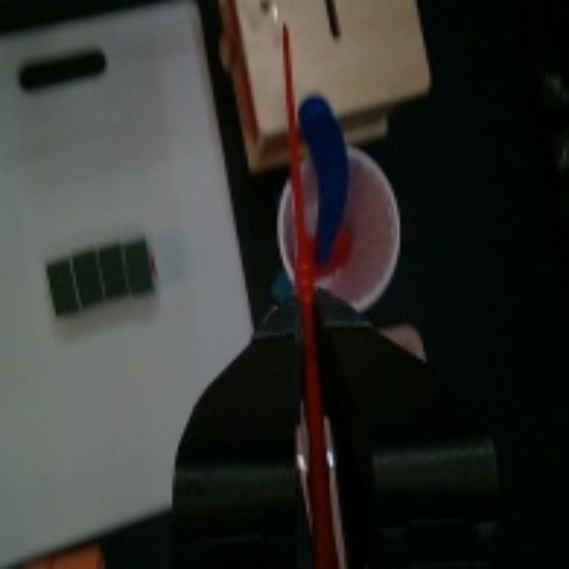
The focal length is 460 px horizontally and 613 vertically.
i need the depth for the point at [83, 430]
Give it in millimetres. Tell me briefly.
Somewhere near 435 millimetres.
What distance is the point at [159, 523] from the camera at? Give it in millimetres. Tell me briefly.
446 millimetres.
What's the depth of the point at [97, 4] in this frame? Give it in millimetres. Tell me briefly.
Roughly 439 millimetres from the viewpoint.
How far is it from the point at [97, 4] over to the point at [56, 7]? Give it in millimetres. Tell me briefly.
Just about 38 millimetres.
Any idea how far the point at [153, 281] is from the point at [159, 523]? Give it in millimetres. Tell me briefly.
My estimate is 179 millimetres.
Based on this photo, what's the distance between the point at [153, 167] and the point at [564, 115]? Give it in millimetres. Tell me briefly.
450 millimetres
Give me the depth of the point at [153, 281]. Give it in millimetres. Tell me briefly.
Approximately 414 millimetres.
